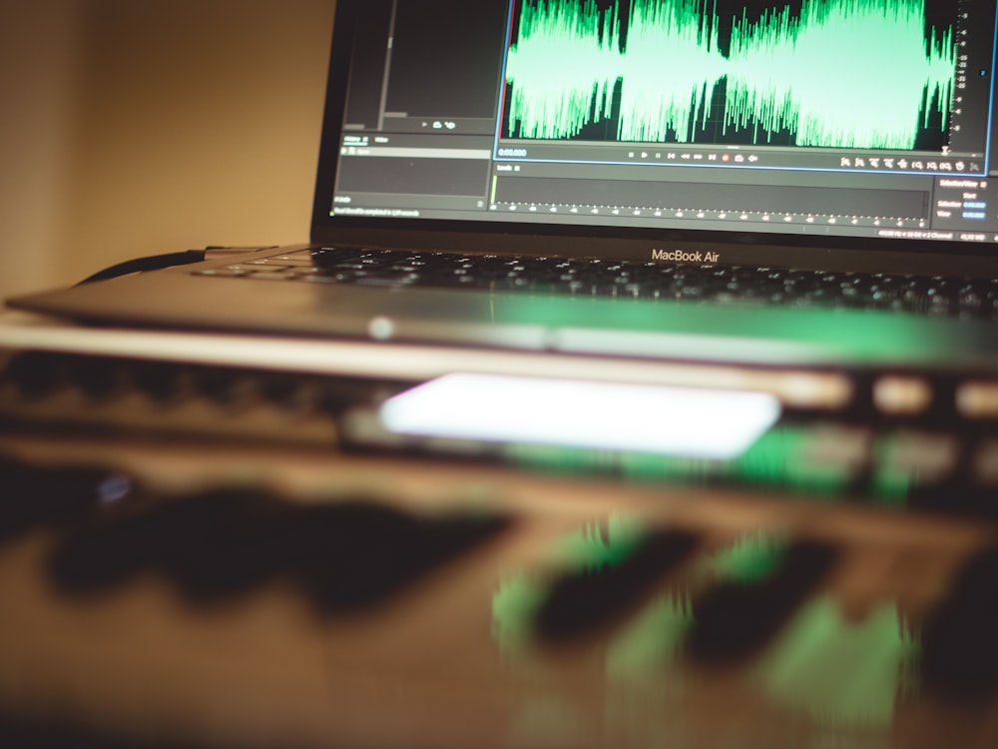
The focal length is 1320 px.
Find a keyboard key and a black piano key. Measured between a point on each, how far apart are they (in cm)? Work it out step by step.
Keyboard key: at (610, 584), depth ≈ 22.9 cm
Black piano key: at (147, 539), depth ≈ 23.8 cm
Gap in the image plane ≈ 8.3 cm
Depth gap = 23.8 - 22.9 = 0.9 cm
Straight-line distance = √(gap in the image plane² + depth gap²) = √(8.3² + 0.9²) = 8.3 cm
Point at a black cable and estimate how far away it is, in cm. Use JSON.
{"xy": [147, 265], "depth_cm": 52.0}
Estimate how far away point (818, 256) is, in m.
0.429
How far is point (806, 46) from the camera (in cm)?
43.5
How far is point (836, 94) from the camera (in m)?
0.430
